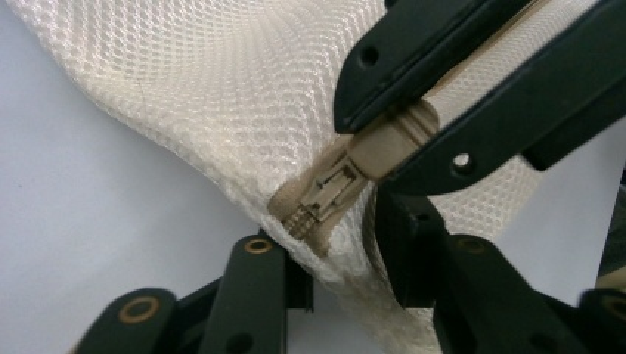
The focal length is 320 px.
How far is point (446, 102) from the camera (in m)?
0.14
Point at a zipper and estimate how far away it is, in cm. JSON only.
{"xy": [309, 204], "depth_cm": 6.1}
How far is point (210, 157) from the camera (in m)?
0.07
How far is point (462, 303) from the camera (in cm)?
4.9
